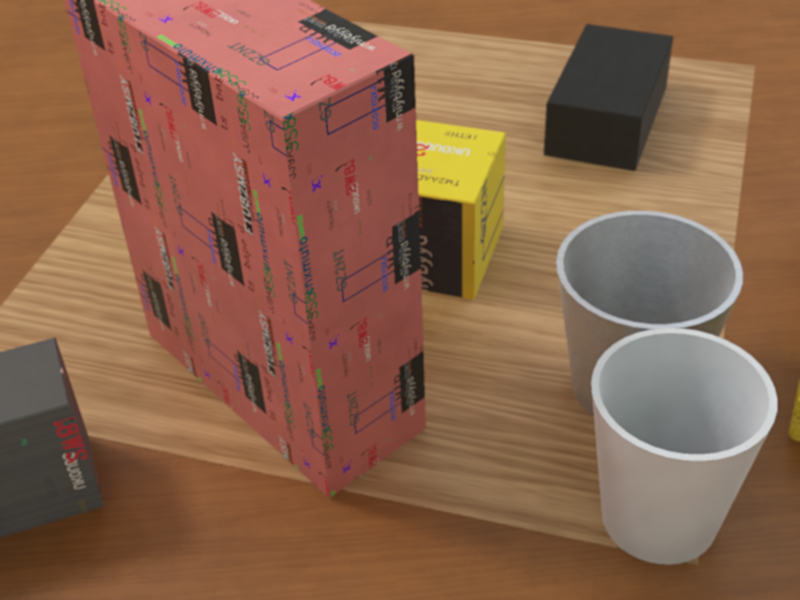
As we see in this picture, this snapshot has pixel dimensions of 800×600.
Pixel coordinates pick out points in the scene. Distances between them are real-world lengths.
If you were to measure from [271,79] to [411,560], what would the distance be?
22.4cm

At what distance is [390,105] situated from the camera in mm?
424

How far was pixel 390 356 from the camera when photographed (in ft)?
1.66

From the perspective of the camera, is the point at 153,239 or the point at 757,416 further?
the point at 153,239

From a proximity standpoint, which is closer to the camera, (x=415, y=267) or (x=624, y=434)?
(x=624, y=434)

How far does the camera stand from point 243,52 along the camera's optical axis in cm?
42.4

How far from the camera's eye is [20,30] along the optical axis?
884 millimetres

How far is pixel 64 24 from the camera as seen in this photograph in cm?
88.8

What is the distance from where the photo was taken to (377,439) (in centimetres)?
53.2

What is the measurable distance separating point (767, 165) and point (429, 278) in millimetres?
245

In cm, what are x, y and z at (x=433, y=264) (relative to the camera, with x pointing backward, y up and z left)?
(-62.0, 2.0, -1.8)

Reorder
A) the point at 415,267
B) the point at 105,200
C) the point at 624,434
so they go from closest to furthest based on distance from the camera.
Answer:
1. the point at 624,434
2. the point at 415,267
3. the point at 105,200

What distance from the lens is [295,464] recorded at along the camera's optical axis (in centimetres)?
54.1

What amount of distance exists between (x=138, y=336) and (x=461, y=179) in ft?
0.64

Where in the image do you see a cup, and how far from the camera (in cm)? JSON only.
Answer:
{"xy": [640, 284], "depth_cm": 57.2}

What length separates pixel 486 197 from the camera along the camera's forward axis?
0.61 m

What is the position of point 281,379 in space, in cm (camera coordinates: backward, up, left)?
(-50.3, -3.6, 5.3)

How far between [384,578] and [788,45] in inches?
21.12
